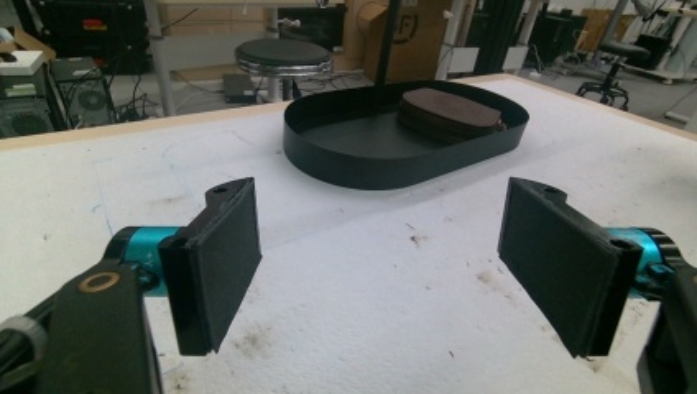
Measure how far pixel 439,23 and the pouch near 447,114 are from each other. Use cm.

Around 243.6 cm.

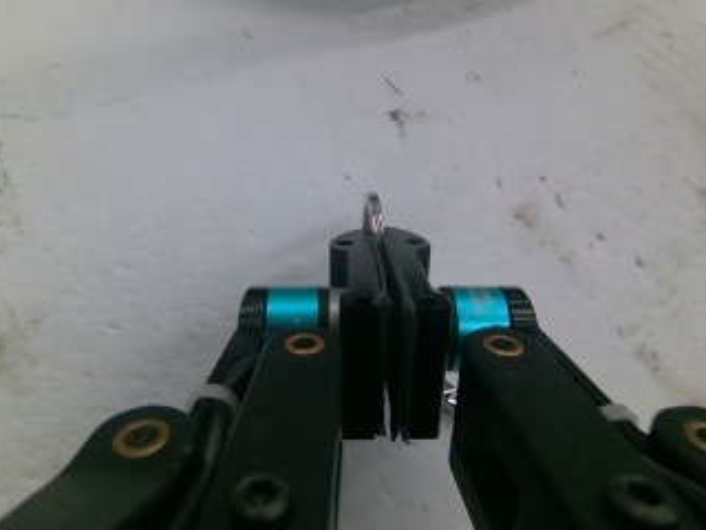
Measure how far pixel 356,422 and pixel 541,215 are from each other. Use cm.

Around 9.8 cm.

